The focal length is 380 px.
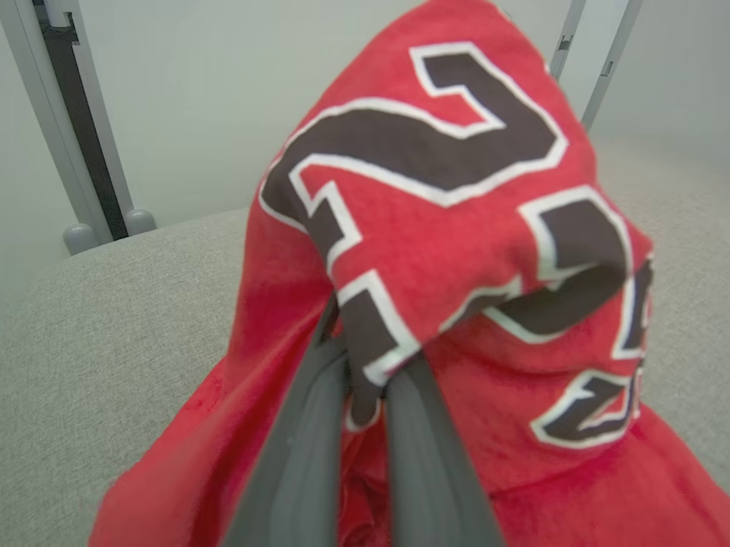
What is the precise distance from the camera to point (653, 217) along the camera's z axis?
40.0 centimetres

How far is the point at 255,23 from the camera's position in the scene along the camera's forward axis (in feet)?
1.681

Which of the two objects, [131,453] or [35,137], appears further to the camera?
[35,137]

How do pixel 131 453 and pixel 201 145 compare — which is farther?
pixel 201 145

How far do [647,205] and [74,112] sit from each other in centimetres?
71.0

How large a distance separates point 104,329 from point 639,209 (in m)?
0.528

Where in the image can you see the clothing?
[439, 229]

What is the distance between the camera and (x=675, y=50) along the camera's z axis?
0.778 m

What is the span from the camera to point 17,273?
1.655ft

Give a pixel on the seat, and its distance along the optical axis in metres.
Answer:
(112,320), 0.241 metres

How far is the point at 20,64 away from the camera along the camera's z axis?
0.392m

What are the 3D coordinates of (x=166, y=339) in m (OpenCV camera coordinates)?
(-0.122, 0.041, 0.228)

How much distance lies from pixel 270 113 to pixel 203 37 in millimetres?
143

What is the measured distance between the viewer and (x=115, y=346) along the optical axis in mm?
224

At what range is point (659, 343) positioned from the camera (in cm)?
25.1

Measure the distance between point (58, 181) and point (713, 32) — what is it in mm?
1211

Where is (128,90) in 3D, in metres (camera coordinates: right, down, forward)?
(-0.307, -0.239, 0.470)

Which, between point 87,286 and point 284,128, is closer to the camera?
point 87,286

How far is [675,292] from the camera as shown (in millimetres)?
297
